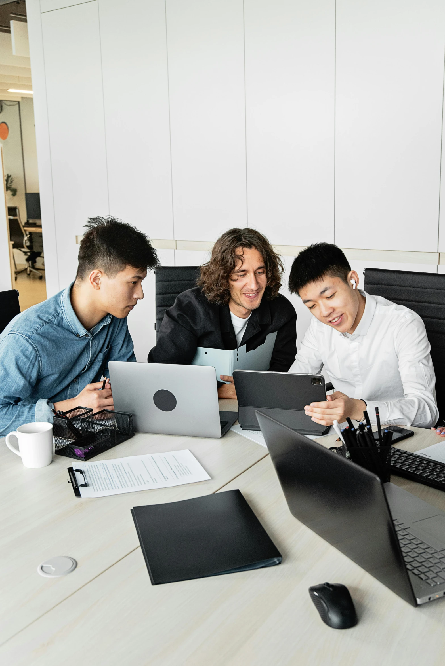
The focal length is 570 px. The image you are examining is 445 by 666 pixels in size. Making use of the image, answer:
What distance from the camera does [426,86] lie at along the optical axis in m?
3.19

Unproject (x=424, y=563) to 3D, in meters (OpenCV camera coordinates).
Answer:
(0.36, 0.41, 1.01)

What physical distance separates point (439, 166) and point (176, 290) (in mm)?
1654

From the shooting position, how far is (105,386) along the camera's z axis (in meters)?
1.83

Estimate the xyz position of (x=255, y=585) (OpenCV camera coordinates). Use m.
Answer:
(0.06, 0.45, 1.01)

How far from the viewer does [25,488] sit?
1370 millimetres

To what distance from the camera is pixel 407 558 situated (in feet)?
3.34

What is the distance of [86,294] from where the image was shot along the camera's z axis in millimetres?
1963

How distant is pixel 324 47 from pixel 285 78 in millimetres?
314

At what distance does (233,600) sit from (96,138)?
4425 mm

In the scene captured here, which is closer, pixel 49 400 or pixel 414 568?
pixel 414 568

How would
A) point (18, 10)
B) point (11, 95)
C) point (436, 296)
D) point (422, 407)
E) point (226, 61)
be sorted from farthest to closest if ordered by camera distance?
point (11, 95) → point (18, 10) → point (226, 61) → point (436, 296) → point (422, 407)

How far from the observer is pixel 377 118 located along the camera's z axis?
3395 millimetres

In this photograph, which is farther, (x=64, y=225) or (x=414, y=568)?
(x=64, y=225)

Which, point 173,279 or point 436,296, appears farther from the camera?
point 173,279

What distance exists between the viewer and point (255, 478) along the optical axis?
141 cm

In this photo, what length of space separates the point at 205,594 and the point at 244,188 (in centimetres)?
338

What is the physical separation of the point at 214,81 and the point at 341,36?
3.18 feet

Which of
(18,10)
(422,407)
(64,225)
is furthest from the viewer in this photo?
(18,10)

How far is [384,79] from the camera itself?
3.33 metres

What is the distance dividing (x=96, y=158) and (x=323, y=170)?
6.80 feet

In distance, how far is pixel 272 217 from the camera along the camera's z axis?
3.93 metres

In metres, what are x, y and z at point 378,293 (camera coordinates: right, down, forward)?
(0.65, -0.16, 2.36)
